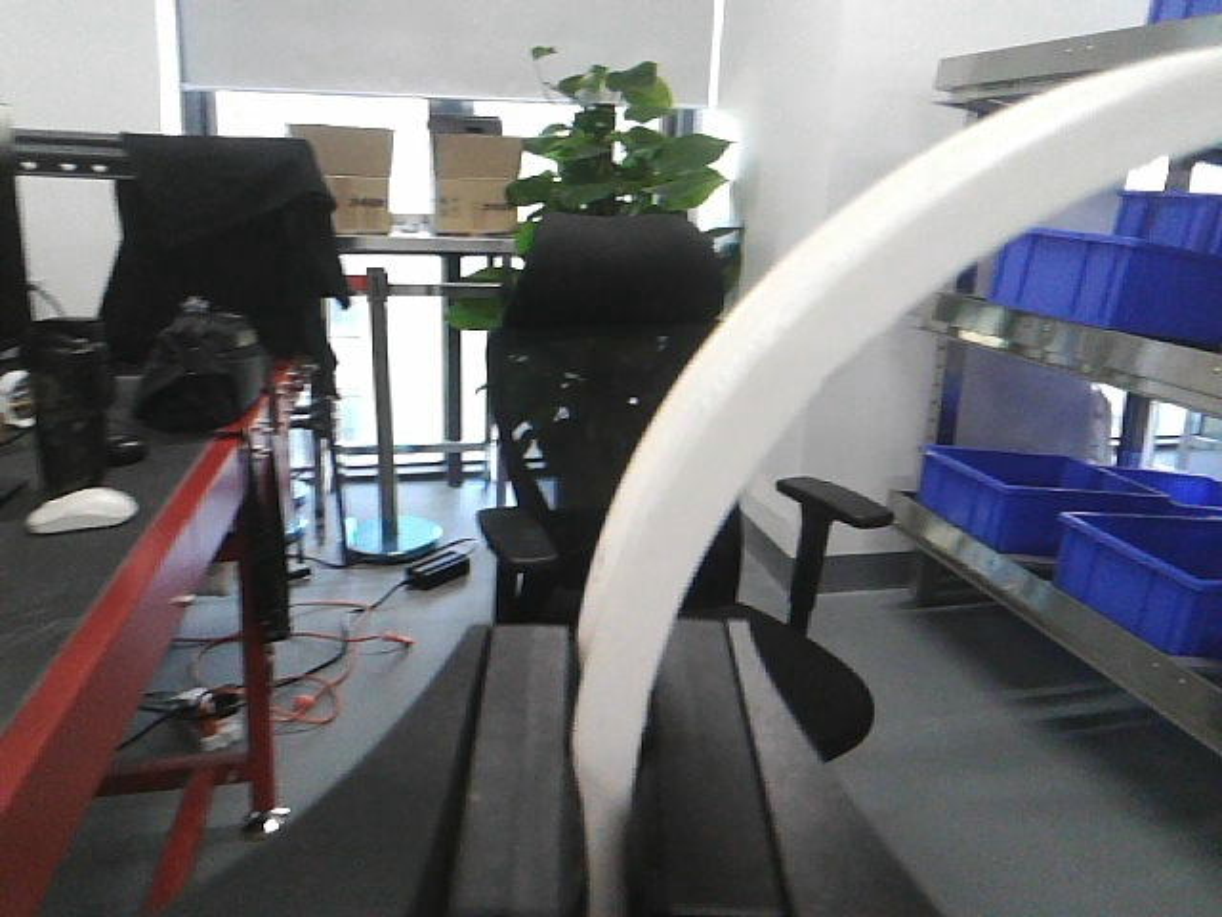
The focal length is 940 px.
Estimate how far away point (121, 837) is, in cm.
162.5
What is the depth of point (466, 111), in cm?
293.9
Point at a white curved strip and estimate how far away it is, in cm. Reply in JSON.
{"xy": [1062, 144], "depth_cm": 7.6}
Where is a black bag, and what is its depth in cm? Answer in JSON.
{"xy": [210, 363], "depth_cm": 135.9}
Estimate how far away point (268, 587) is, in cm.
148.7
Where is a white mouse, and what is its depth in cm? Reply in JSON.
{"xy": [96, 507], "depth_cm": 103.4}
